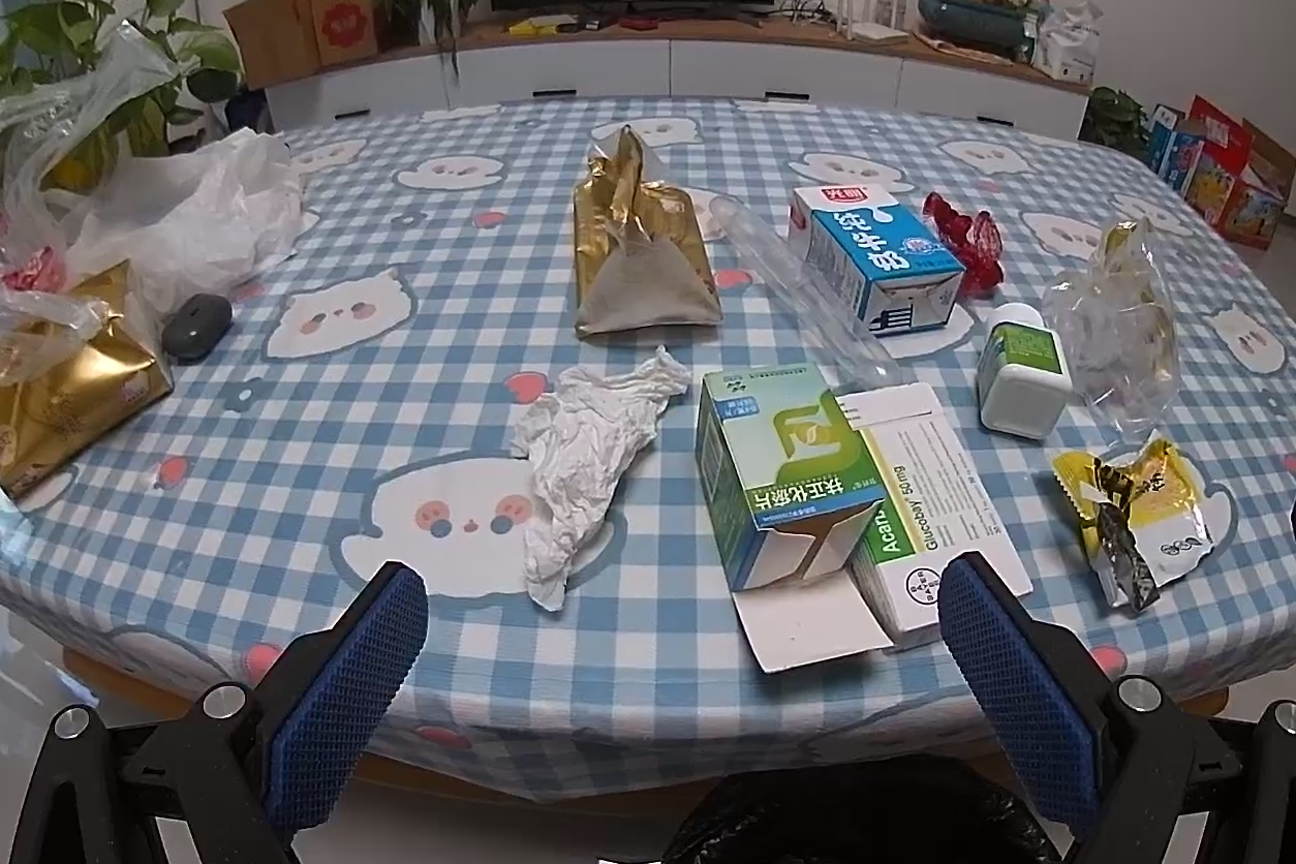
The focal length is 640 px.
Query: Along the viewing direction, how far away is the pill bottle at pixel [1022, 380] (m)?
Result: 0.269 meters
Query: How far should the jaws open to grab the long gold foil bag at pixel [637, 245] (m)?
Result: 0.081 meters
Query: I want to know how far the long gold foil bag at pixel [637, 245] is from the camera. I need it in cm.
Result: 29.7 centimeters
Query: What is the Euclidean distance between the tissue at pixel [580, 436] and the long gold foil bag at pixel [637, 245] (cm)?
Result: 10.0 centimeters
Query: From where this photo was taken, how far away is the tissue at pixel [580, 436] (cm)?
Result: 25.2 centimeters
